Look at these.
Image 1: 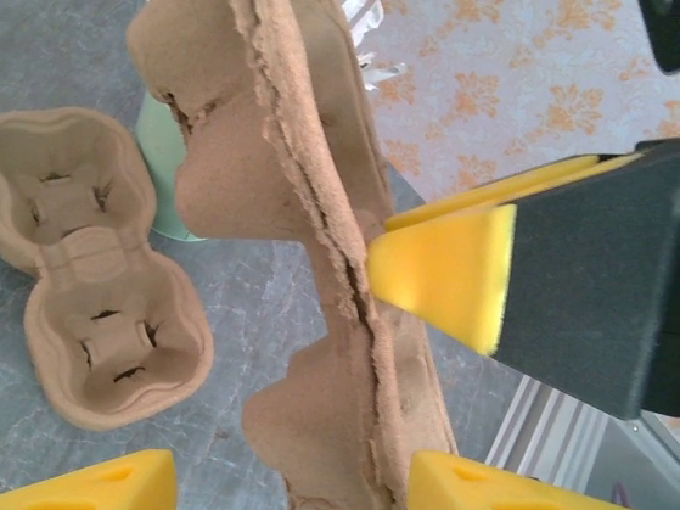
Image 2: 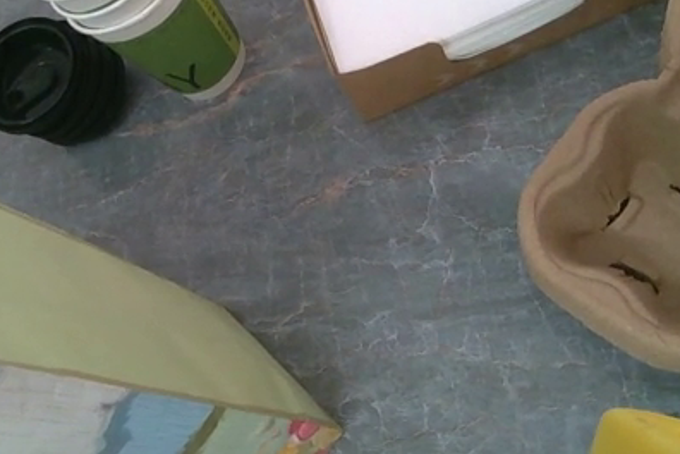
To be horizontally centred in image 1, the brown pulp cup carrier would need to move right.
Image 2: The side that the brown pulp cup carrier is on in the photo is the right.
